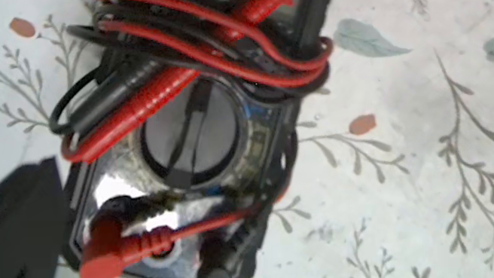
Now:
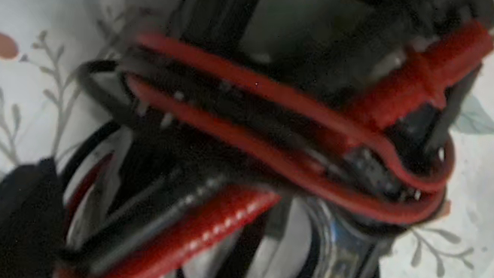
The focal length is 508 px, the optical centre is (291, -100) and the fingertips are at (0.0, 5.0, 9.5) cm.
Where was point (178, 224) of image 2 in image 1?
[129, 99]
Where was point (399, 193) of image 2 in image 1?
[279, 69]
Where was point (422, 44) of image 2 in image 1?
out of view
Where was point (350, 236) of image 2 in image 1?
[260, 113]
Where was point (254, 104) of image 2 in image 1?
[171, 16]
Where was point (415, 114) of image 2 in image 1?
[282, 16]
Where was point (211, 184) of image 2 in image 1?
[146, 69]
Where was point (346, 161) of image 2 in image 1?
[239, 49]
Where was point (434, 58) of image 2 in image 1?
out of view
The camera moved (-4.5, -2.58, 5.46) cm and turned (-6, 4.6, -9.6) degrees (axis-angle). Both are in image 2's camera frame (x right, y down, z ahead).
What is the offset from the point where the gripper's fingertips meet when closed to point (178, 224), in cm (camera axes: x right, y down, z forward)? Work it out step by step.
Same point in image 1: (129, 99)
Lens distortion: small
Without the rotation = (129, 99) rotated by (6, -4.6, 9.6) degrees = (62, 13)
Shift in y = 13 - 224 = -211 px
Pixels from centre = 13 - (-100) = 113 px
Depth = (focal length * move down - pixels from centre * move ahead) / shift = (508 * (-2.58) - 113 * 5.46) / (-211) = (-1310.64 - 616.98) / (-211) = -1927.62 / (-211) = 9.1 cm
Right of the camera ~ -2.0 cm
Down from the camera ~ 5.5 cm
From the fingertips = (right, down, depth) - fingertips = (-2.0, 5.5, 9.1) - (0.0, 5.0, 9.5) = (-2.0, 0.5, -0.4) cm
Would closing now pinch that exact spot? maybe
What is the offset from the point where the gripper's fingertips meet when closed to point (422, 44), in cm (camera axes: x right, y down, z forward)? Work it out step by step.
Same point in image 1: out of view, so can't triangulate
Depth by eye ~ 10.2 cm
Right of the camera ~ 2.6 cm
Down from the camera ~ 2.7 cm
From the fingertips = (right, down, depth) - fingertips = (2.6, 2.7, 10.2) - (0.0, 5.0, 9.5) = (2.6, -2.3, 0.7) cm
Would closing now pinch that exact spot? no
